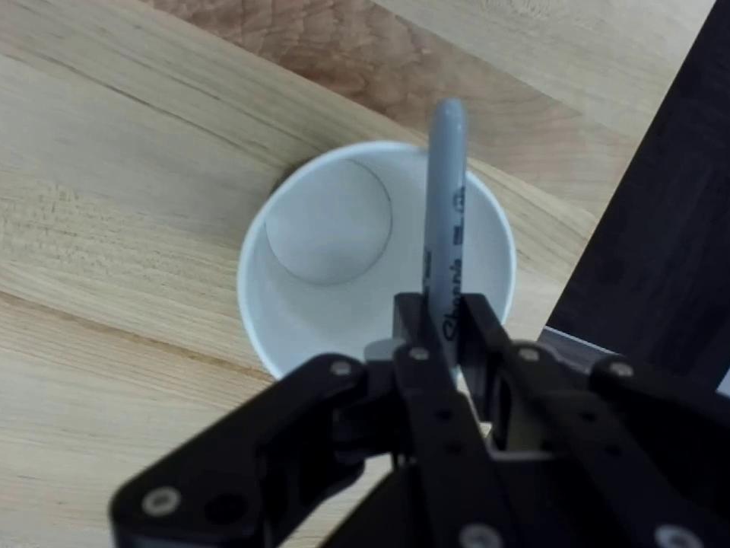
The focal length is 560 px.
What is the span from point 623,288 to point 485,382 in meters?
1.394

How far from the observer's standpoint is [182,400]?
11.13 inches

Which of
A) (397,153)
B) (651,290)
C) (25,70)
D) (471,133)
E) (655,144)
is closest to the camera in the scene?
(397,153)

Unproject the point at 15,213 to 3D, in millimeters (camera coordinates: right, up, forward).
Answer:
(-154, 27, 240)

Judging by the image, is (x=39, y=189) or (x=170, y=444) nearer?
(x=39, y=189)

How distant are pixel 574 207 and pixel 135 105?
22.6 centimetres

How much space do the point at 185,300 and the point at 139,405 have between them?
61 mm

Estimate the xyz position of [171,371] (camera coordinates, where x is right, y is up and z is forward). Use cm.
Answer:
(-9.8, -4.9, 27.7)

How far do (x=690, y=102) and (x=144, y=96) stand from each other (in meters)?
1.376

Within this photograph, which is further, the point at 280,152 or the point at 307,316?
the point at 280,152

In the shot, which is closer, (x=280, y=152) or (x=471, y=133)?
(x=280, y=152)

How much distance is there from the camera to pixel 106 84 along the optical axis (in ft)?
0.768

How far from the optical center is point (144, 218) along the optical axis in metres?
0.253

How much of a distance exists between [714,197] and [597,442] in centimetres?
153.1

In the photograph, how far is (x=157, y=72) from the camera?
237 millimetres

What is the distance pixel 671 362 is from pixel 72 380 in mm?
1563

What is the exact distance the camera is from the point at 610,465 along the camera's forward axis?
8.7cm

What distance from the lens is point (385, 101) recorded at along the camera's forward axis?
26.5 centimetres

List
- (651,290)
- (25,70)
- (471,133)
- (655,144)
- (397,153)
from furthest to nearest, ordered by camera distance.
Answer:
(651,290), (655,144), (471,133), (25,70), (397,153)

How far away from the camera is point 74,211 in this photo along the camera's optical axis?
24.5 centimetres

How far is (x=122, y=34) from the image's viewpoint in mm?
230

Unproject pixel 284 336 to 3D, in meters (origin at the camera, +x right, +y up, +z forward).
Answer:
(-0.029, -0.022, 0.199)

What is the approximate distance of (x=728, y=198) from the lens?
1.388m
